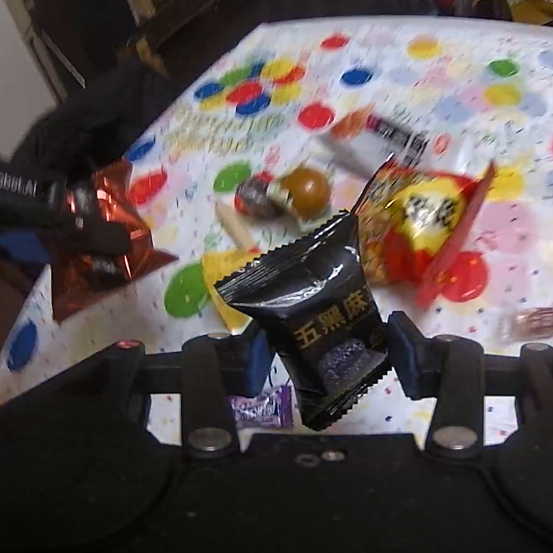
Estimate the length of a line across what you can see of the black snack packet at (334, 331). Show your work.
Physical size ≈ 5.4 cm
Edge pixels: (280, 246), (370, 387)
Size in the image = √((370 - 280)² + (387 - 246)²) = 167 px
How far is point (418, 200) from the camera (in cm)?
24.4
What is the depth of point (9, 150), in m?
1.429
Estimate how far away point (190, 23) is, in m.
2.691
